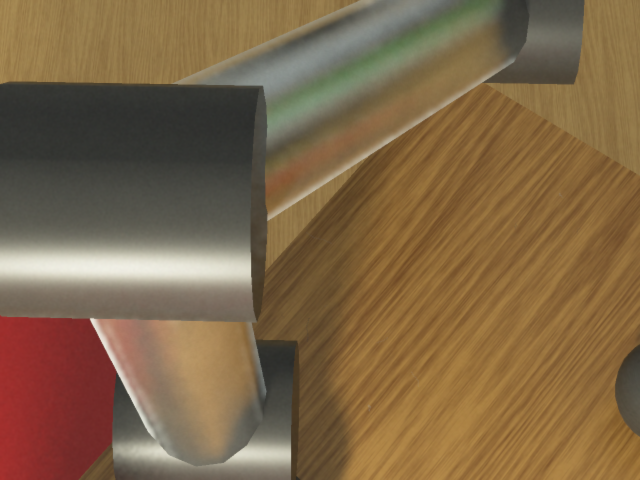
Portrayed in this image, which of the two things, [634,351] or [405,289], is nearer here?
[634,351]

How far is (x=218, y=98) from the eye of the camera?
430mm

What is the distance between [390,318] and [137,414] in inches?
10.38

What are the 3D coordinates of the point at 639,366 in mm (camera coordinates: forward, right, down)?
(805, 157, 62)

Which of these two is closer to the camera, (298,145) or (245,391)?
(298,145)

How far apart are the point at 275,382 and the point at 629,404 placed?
0.24 metres

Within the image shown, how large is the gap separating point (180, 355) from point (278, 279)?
0.39 metres

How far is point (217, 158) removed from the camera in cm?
41.6

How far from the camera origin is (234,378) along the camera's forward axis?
0.56 meters

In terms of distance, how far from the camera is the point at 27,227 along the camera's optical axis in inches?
16.42

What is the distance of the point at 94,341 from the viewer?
2.867 ft

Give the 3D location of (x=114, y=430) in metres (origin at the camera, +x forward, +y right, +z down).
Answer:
(0.638, -0.080, 0.074)

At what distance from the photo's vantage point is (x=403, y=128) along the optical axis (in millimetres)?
565

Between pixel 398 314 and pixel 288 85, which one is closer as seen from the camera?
pixel 288 85

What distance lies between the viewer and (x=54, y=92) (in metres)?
0.43

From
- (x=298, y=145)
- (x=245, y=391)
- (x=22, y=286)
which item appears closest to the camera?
(x=22, y=286)

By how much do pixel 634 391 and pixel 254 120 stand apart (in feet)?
1.42

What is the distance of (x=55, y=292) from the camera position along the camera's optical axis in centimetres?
42.8

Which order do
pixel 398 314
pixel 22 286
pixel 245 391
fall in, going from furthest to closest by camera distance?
pixel 398 314 → pixel 245 391 → pixel 22 286

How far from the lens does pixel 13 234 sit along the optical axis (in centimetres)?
41.8

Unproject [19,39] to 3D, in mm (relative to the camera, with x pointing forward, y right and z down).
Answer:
(1824, -335, -224)

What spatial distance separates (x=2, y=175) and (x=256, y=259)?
71 millimetres

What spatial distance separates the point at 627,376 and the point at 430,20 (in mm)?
293
